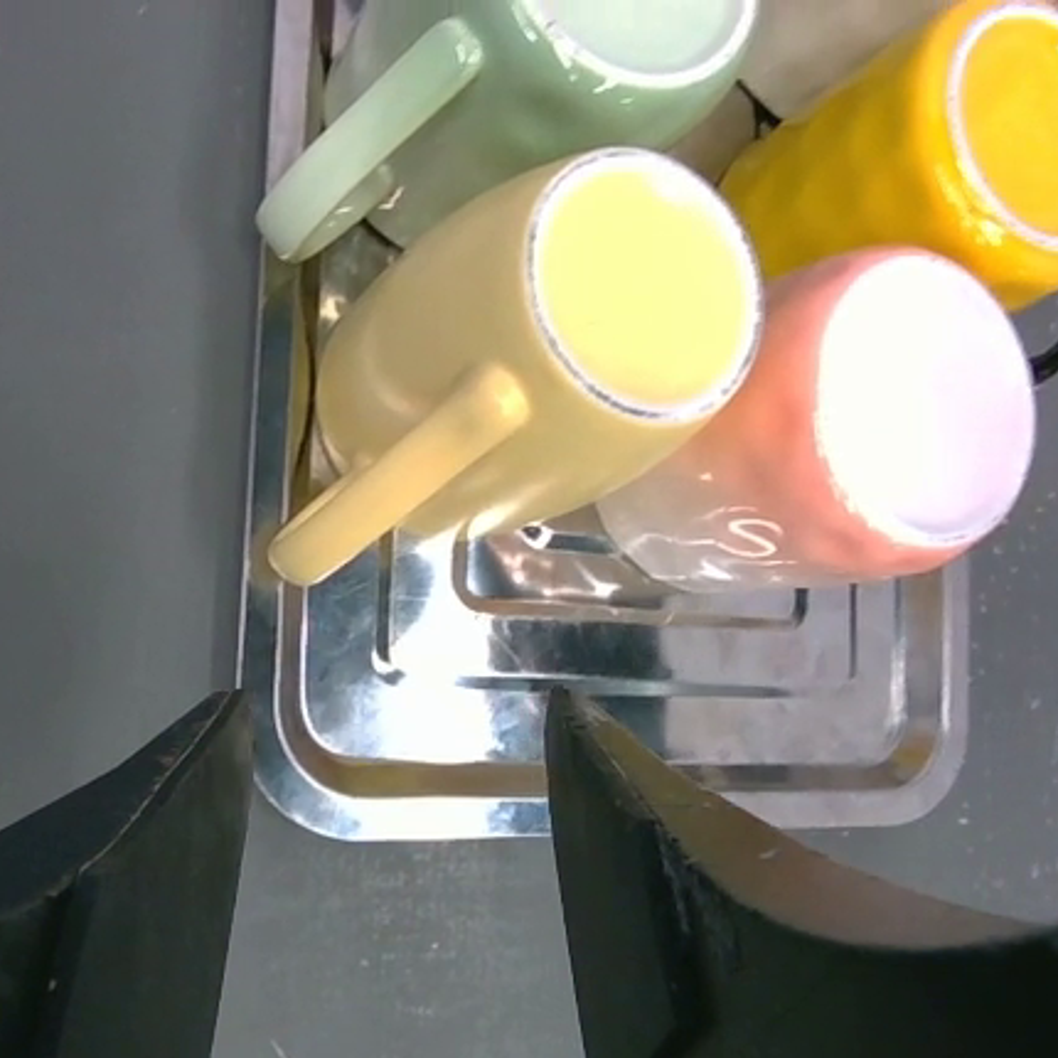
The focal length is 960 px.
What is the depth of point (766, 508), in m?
0.24
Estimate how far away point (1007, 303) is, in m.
0.26
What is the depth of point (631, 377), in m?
0.19
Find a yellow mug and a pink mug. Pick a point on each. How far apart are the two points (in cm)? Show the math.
Yellow mug: at (564, 330), depth ≈ 18.2 cm
Pink mug: at (872, 449), depth ≈ 22.3 cm
Gap across the image ≈ 8.1 cm
Depth gap = 22.3 - 18.2 = 4.1 cm
Total distance = √(gap across the image² + depth gap²) = √(8.1² + 4.1²) = 9.1 cm
